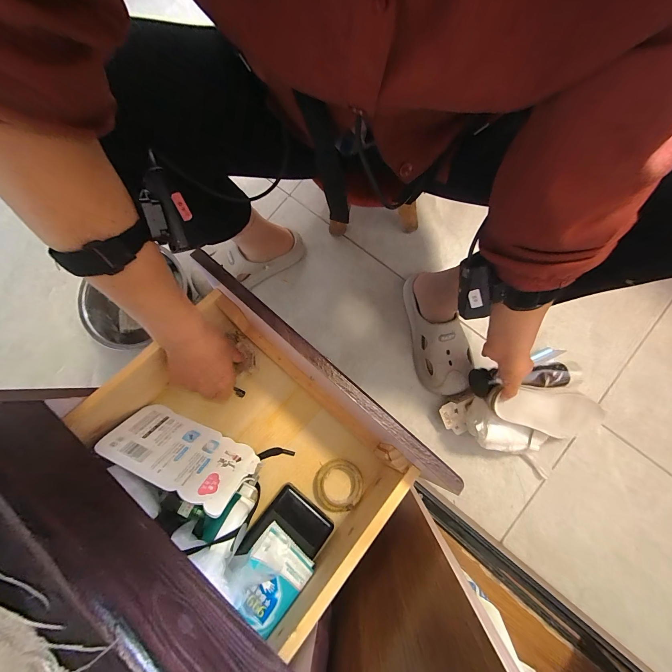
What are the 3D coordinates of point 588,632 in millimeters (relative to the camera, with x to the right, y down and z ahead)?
(372, 436, 423)

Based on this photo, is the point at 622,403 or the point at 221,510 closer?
the point at 221,510

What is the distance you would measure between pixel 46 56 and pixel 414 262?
22.68 inches

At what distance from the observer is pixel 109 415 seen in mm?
353

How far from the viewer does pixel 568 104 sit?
187mm

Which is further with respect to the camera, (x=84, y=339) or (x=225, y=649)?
(x=84, y=339)

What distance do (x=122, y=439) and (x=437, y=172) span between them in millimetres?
514

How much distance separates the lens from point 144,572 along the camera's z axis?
0.206 metres

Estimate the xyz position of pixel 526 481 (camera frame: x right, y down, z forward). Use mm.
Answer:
(358, 274, 541)

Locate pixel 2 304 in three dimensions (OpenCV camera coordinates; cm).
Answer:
(-73.0, -7.0, 62.9)

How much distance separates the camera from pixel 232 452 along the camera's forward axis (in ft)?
1.226

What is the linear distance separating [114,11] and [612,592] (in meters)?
0.937

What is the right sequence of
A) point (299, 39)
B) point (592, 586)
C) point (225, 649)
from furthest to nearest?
point (592, 586)
point (225, 649)
point (299, 39)

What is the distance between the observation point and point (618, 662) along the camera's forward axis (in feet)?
1.311

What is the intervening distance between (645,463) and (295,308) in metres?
0.742

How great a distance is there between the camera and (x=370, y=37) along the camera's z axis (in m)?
0.166

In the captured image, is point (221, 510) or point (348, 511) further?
point (348, 511)

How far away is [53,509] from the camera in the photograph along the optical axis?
0.643 ft

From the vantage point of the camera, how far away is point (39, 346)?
0.614m

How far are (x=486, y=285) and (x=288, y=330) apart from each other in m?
0.224

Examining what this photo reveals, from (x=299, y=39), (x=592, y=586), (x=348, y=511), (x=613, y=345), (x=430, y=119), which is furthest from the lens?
(x=613, y=345)

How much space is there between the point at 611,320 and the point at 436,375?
399 mm

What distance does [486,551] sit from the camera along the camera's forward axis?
0.447m
